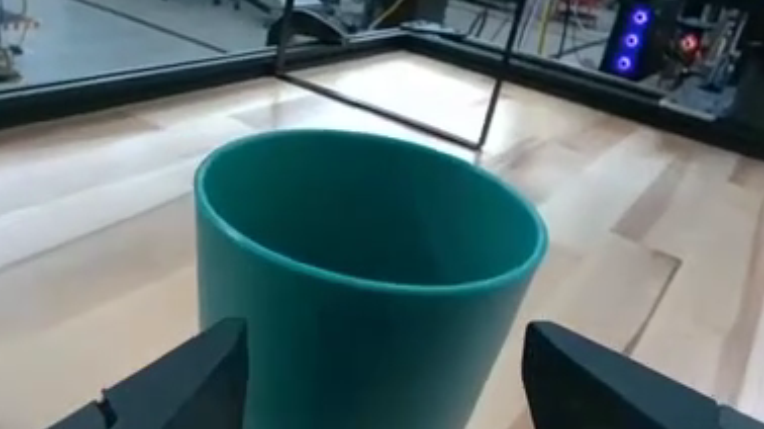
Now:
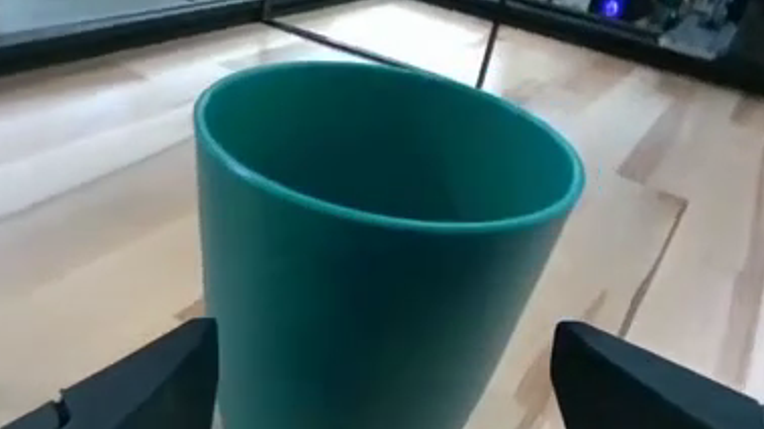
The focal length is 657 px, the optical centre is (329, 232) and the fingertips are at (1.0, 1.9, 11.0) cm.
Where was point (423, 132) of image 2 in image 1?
[404, 197]
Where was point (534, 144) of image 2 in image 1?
[505, 211]
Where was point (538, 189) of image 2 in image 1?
[505, 253]
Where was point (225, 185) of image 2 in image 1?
[217, 244]
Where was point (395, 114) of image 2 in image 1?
[378, 180]
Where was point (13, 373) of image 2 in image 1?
[21, 408]
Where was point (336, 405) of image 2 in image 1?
out of view
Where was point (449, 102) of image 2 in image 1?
[429, 170]
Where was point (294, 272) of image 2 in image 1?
[279, 326]
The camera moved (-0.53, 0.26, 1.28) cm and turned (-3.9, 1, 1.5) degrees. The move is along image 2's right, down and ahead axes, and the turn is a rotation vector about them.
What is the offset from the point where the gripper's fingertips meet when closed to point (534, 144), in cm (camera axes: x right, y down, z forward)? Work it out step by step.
In image 1: (505, 211)
Lens distortion: small
Corrected for the turn = (505, 211) rotated by (3.9, -1, -1.5) degrees = (492, 162)
Parallax in x = 492 - 534 = -42 px
Pixels from centre = 492 - 329 = 163 px
Depth = (focal length * move right - pixels from centre * move ahead) / parallax = (657 * (-0.53) - 163 * 1.28) / (-42) = (-348.21 - 208.64) / (-42) = -556.85 / (-42) = 13.3 cm
Right of the camera = (x - centre x) * depth / focal length = (534 - 329) * 13.3 / 657 = 4.1 cm
Down from the camera = (y - centre y) * depth / focal length = (144 - 232) * 13.3 / 657 = -1.8 cm
Offset = (right, down, depth) - fingertips = (4.1, -1.8, 13.3) - (1.0, 1.9, 11.0) = (3.1, -3.7, 2.3) cm
If I closed now, would that point be between the fingertips? no
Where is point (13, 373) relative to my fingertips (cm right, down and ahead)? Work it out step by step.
In image 1: (21, 408)
Lens distortion: small
Corrected for the turn = (21, 408) rotated by (3.9, -1, -1.5) degrees = (16, 370)
Parallax in x = 16 - 13 = 3 px, too small to triangulate
Estimated depth: about 19.5 cm
Right of the camera = (x - centre x) * depth / focal length = (13 - 329) * 19.5 / 657 = -9.4 cm
Down from the camera = (y - centre y) * depth / focal length = (373 - 232) * 19.5 / 657 = 4.2 cm
Offset = (right, down, depth) - fingertips = (-9.4, 4.2, 19.5) - (1.0, 1.9, 11.0) = (-10.4, 2.3, 8.5) cm
If I closed now, would that point be between the fingertips? no
